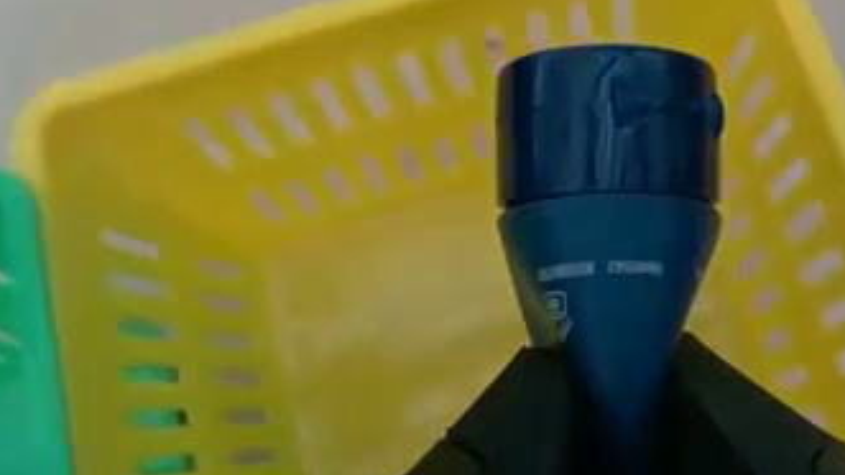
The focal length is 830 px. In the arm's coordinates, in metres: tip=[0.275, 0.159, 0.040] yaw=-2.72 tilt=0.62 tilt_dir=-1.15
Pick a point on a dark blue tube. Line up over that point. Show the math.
Dark blue tube: pixel (606, 236)
Spot straight below the gripper: (609, 363)
Offset right in the image ≈ -0.002 m
Offset up in the image ≈ 0.011 m
Image right, in the arm's axes = (cos(yaw), sin(yaw)) = (cos(-2.72), sin(-2.72)) = (-0.912, -0.409)
Image up, in the arm's axes = (-sin(yaw), cos(yaw)) = (0.409, -0.912)
Move = offset right * image right + offset up * image up = -0.002 * (-0.912, -0.409) + 0.011 * (0.409, -0.912) = (0.006, -0.009) m
Target = tip + move = (0.275, 0.159) + (0.006, -0.009) = (0.281, 0.150) m
Length of the move = sqrt(0.006^2 + (-0.009)^2) = 0.011 m
Already lined up (within 0.02 m)? 0.011 < 0.02, so yes
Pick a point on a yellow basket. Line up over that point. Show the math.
Yellow basket: pixel (820, 95)
Spot straight below the gripper: (609, 363)
Offset right in the image ≈ 0.029 m
Offset up in the image ≈ 0.034 m
Image right, in the arm's axes = (cos(yaw), sin(yaw)) = (cos(-2.72), sin(-2.72)) = (-0.912, -0.409)
Image up, in the arm's axes = (-sin(yaw), cos(yaw)) = (0.409, -0.912)
Move = offset right * image right + offset up * image up = 0.029 * (-0.912, -0.409) + 0.034 * (0.409, -0.912) = (-0.013, -0.043) m
Target = tip + move = (0.275, 0.159) + (-0.013, -0.043) = (0.262, 0.116) m
Length of the move = sqrt((-0.013)^2 + (-0.043)^2) = 0.045 m
Already lined up (within 0.02 m)? 0.045 >= 0.02, so no
